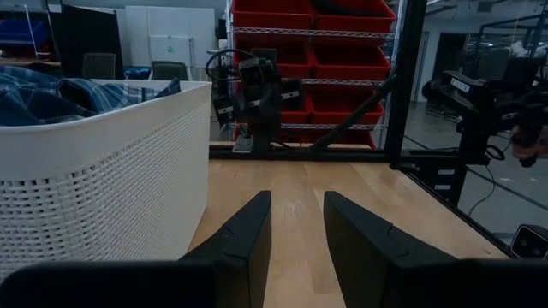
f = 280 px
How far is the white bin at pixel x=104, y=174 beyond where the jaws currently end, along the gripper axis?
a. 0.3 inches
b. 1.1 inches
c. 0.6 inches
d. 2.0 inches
d
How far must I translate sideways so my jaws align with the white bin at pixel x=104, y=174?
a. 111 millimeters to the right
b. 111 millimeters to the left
b
